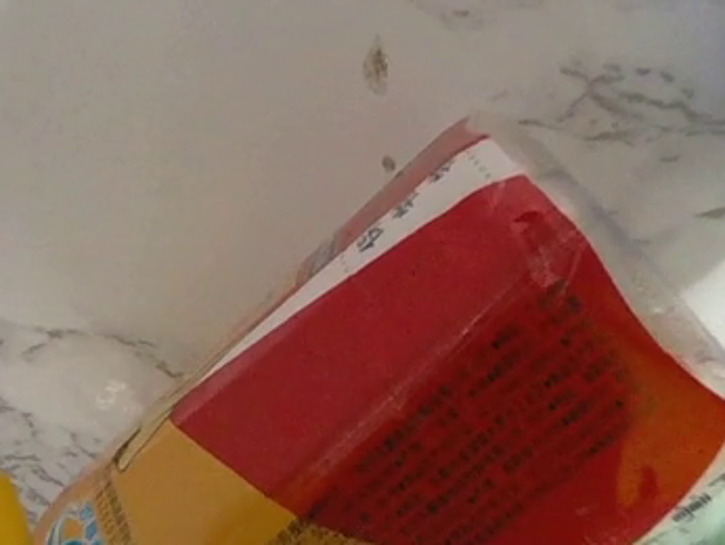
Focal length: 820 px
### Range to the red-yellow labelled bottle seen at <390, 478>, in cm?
9.2 cm

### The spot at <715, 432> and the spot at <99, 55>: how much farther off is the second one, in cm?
5.2 cm

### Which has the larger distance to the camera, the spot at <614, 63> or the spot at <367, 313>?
The spot at <614, 63>

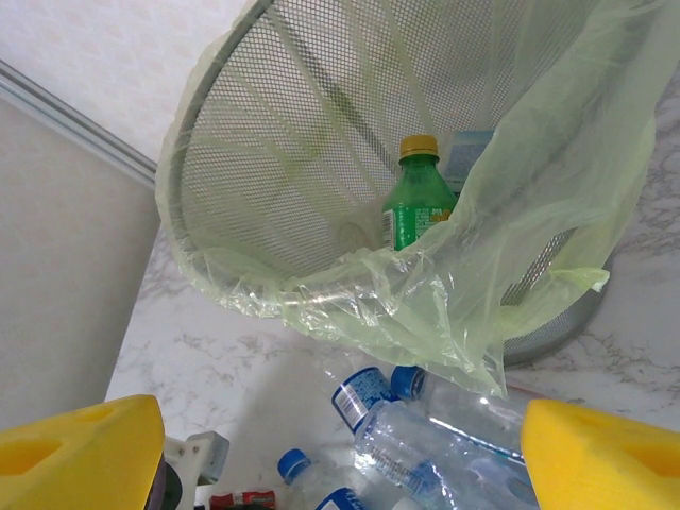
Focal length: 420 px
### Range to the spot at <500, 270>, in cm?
13.0 cm

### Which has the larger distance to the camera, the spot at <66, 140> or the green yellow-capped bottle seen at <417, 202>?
The spot at <66, 140>

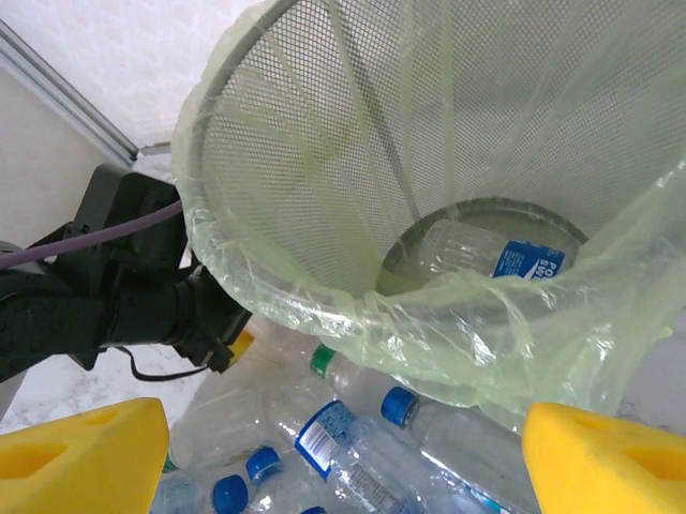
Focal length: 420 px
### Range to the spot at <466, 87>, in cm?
33.4 cm

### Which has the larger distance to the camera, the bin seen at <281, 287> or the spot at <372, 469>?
The spot at <372, 469>

